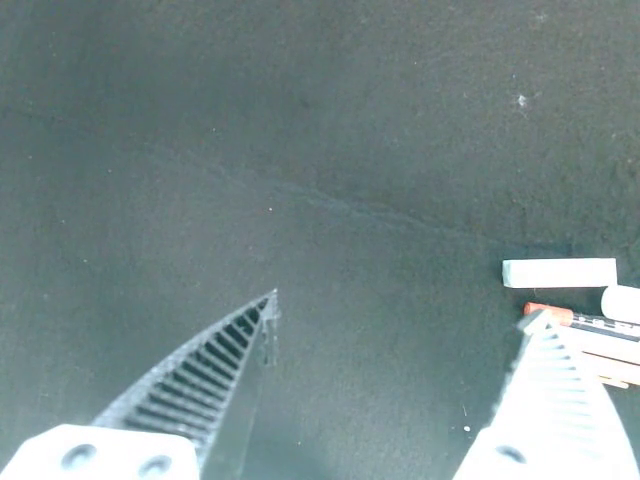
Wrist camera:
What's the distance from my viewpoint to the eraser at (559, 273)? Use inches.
approx. 10.3 inches
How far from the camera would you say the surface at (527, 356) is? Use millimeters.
approx. 103 millimeters
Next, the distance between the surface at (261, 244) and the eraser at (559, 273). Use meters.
approx. 0.179 meters
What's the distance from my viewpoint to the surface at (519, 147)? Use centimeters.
approx. 27.8 centimeters
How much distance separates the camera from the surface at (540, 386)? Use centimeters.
approx. 9.4 centimeters
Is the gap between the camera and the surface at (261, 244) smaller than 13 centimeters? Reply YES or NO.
NO
